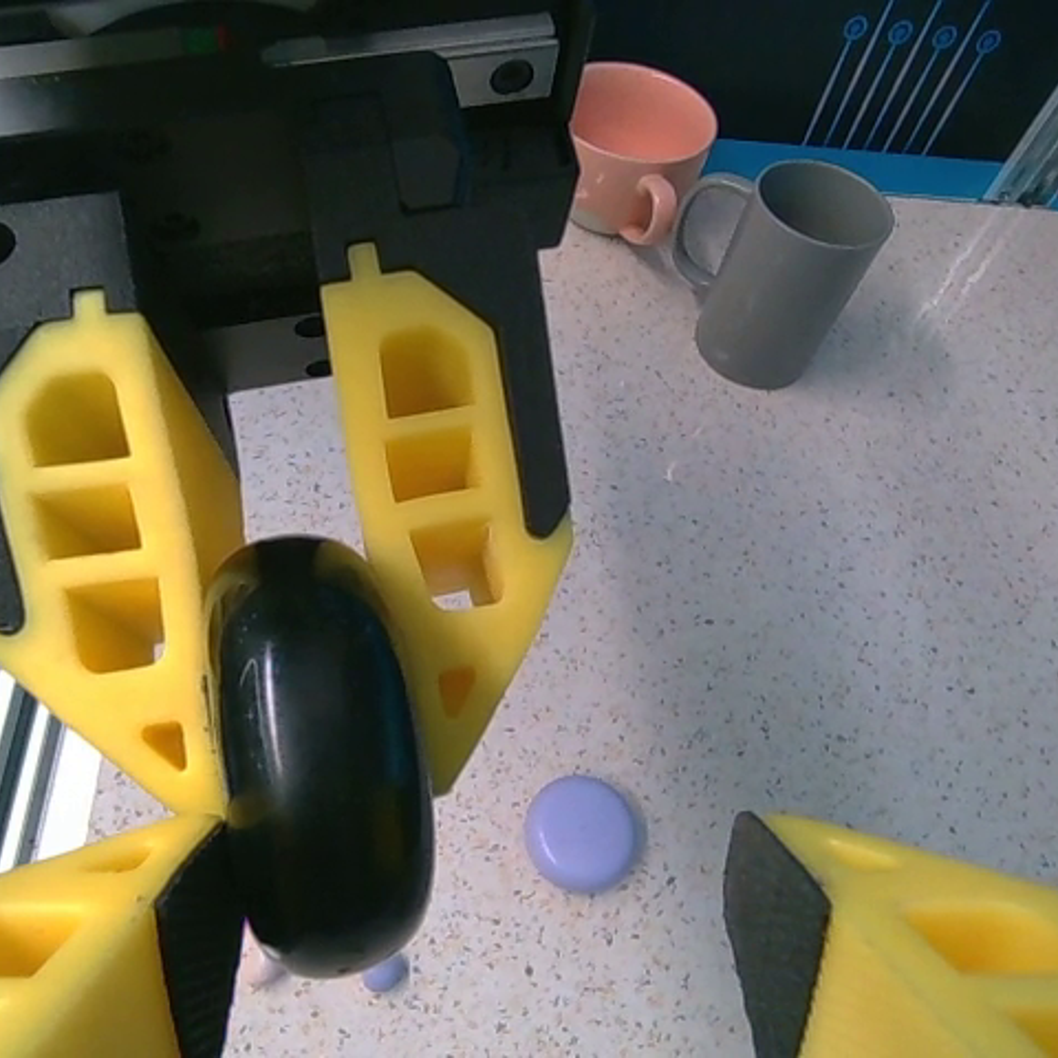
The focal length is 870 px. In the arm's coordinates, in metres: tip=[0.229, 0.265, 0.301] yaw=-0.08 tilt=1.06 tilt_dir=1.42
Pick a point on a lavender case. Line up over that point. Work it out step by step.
Lavender case: pixel (585, 832)
Spot straight below the gripper: (383, 1044)
Error right in the image: about 0.081 m
Error up in the image: about 0.079 m
Image right, in the arm's axes = (cos(yaw), sin(yaw)) = (cos(-0.08), sin(-0.08)) = (0.997, -0.080)
Image up, in the arm's axes = (-sin(yaw), cos(yaw)) = (0.080, 0.997)
Move = error right * image right + error up * image up = 0.081 * (0.997, -0.080) + 0.079 * (0.080, 0.997) = (0.087, 0.072) m
Goal = tip + move = (0.229, 0.265) + (0.087, 0.072) = (0.316, 0.337) m
Distance to move = sqrt(0.087^2 + 0.072^2) = 0.113 m
Lined up already (within 0.02 m)? 0.113 >= 0.02, so no
